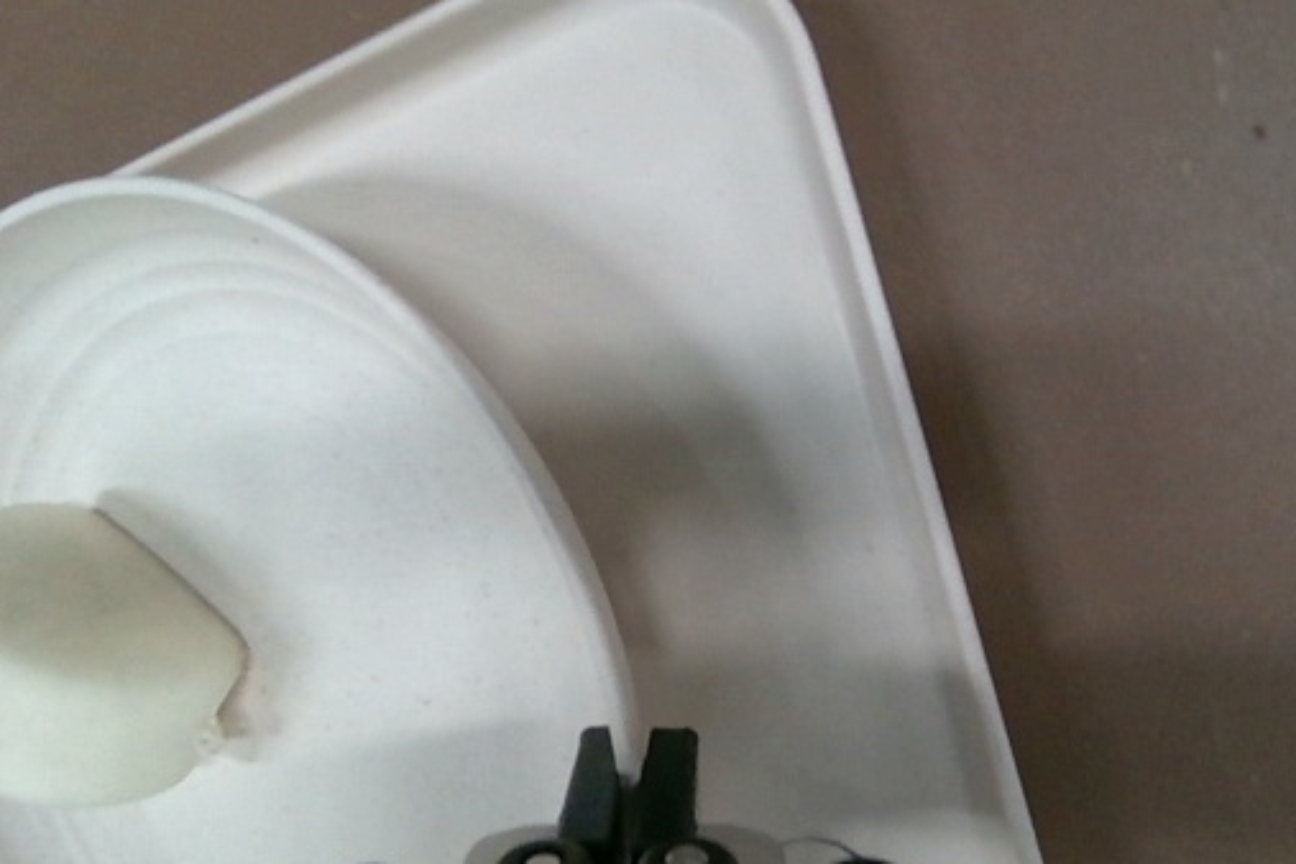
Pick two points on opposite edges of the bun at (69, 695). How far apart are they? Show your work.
Actual span ≈ 5.1 cm
Edge pixels: (46, 803), (108, 516)
Span in the image = √((108 − 46)² + (803 − 516)²) = 294 px
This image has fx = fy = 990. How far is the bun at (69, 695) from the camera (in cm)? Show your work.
Distance from the camera = focal length × actual span / span in the image = 990 × 5.1 / 294 = 17.2 cm
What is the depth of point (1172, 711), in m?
0.150
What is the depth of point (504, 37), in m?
0.174
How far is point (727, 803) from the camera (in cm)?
17.5
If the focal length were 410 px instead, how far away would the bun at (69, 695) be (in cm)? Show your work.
Distance from the camera = focal length × actual span / span in the image = 410 × 5.1 / 294 = 7.1 cm
